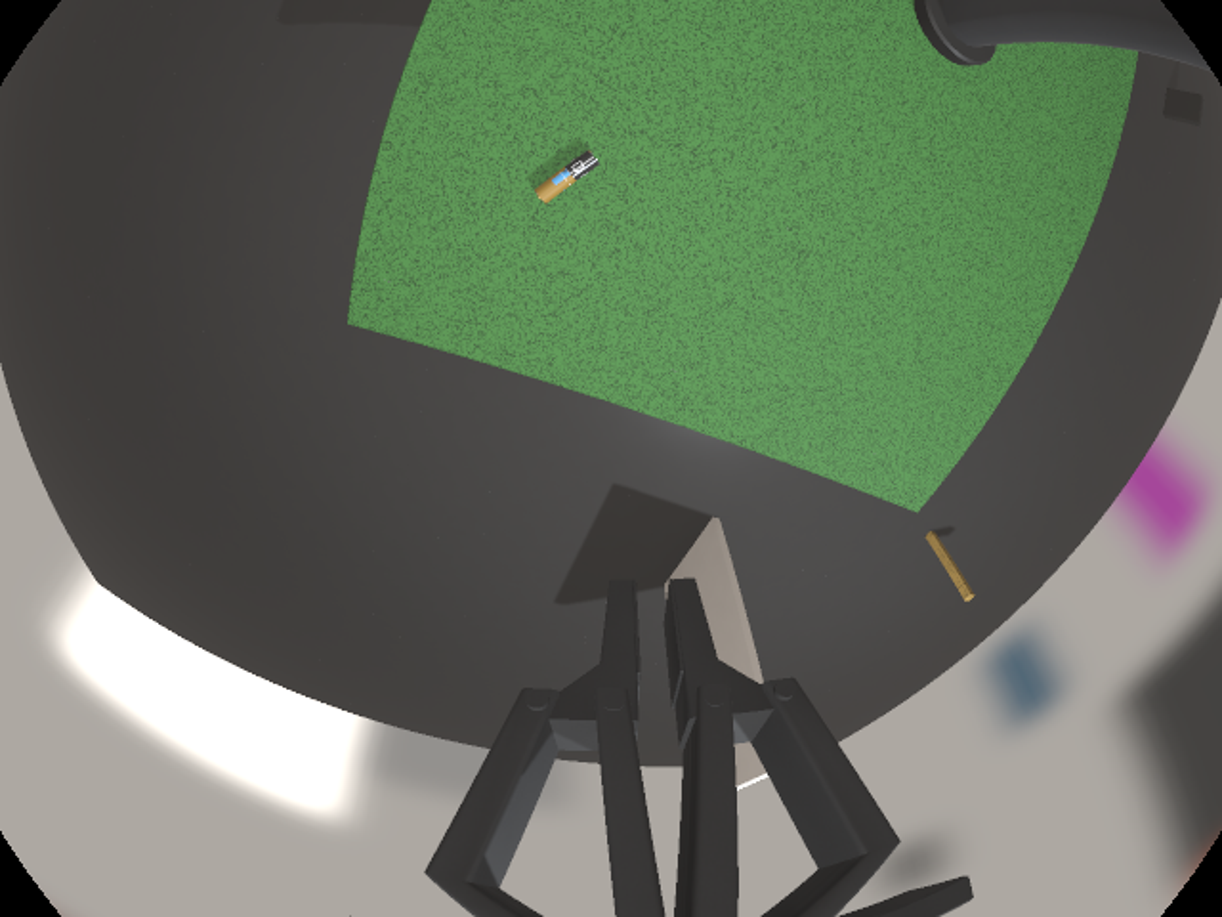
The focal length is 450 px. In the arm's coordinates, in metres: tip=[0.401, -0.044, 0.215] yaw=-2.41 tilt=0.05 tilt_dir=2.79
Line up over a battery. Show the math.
Battery: pixel (566, 176)
Where the gripper would land: (615, 301)
Offset right in the picture ≈ -0.036 m
Offset up in the picture ≈ 0.102 m
Picture right, in the arm's axes = (cos(yaw), sin(yaw)) = (cos(-2.41), sin(-2.41)) = (-0.744, -0.668)
Picture up, in the arm's axes = (-sin(yaw), cos(yaw)) = (0.668, -0.744)
Move = offset right × picture right + offset up × picture up = -0.036 × (-0.744, -0.668) + 0.102 × (0.668, -0.744) = (0.095, -0.052) m
Goal = tip + move = (0.401, -0.044) + (0.095, -0.052) = (0.496, -0.096) m
Length of the move = √(0.095² + (-0.052)²) = 0.108 m
Lined up before the move (within 0.02 m)? 0.108 ≥ 0.02, so no
